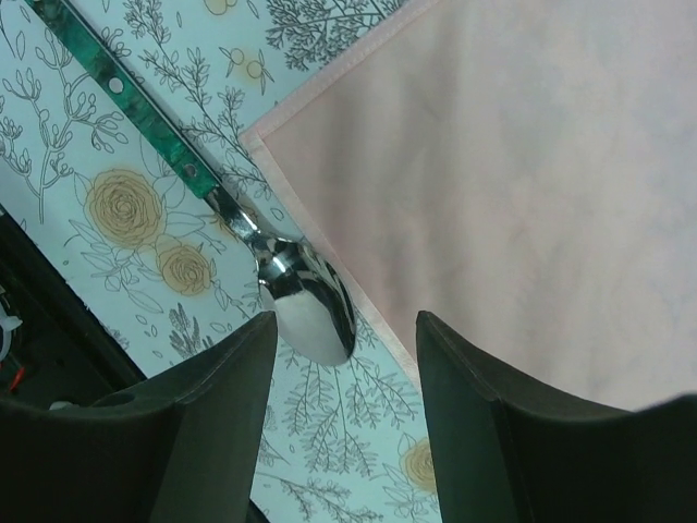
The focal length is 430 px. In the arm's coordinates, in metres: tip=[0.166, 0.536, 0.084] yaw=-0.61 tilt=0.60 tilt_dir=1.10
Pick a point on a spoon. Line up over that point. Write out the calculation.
Spoon: at (301, 288)
Going straight down, the gripper lands at: (359, 270)
Error right in the image ≈ -0.024 m
Error up in the image ≈ -0.002 m
Image right, in the arm's axes = (cos(yaw), sin(yaw)) = (cos(-0.61), sin(-0.61)) = (0.820, -0.573)
Image up, in the arm's axes = (-sin(yaw), cos(yaw)) = (0.573, 0.820)
Move = error right × image right + error up × image up = -0.024 × (0.820, -0.573) + (-0.002) × (0.573, 0.820) = (-0.021, 0.012) m
Target = tip + move = (0.166, 0.536) + (-0.021, 0.012) = (0.145, 0.548) m
Distance to move = √((-0.021)² + 0.012²) = 0.024 m
Lined up already (within 0.02 m)? 0.024 ≥ 0.02, so no
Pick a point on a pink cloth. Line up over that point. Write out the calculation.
Pink cloth: at (487, 163)
Going straight down, the gripper lands at: (359, 270)
Error right in the image ≈ 0.056 m
Error up in the image ≈ 0.050 m
Image right, in the arm's axes = (cos(yaw), sin(yaw)) = (cos(-0.61), sin(-0.61)) = (0.820, -0.573)
Image up, in the arm's axes = (-sin(yaw), cos(yaw)) = (0.573, 0.820)
Move = error right × image right + error up × image up = 0.056 × (0.820, -0.573) + 0.050 × (0.573, 0.820) = (0.075, 0.009) m
Target = tip + move = (0.166, 0.536) + (0.075, 0.009) = (0.241, 0.545) m
Distance to move = √(0.075² + 0.009²) = 0.076 m
Lined up already (within 0.02 m)? 0.076 ≥ 0.02, so no
